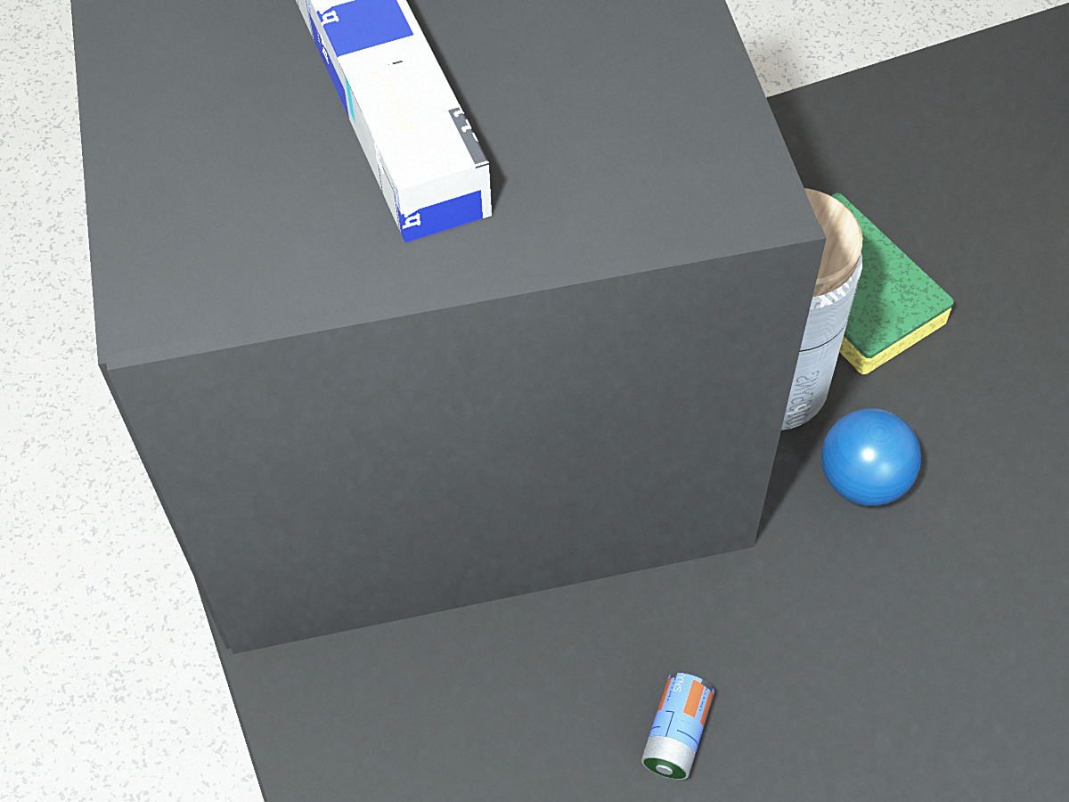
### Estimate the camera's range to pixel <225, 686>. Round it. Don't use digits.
One hundred forty-eight centimetres

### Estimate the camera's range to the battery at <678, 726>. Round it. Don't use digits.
Seventy-nine centimetres

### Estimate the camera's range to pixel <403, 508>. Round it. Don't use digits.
Seventy-five centimetres

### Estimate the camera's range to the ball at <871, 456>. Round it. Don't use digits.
Eighty-five centimetres

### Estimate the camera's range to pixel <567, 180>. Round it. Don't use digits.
Sixty-six centimetres

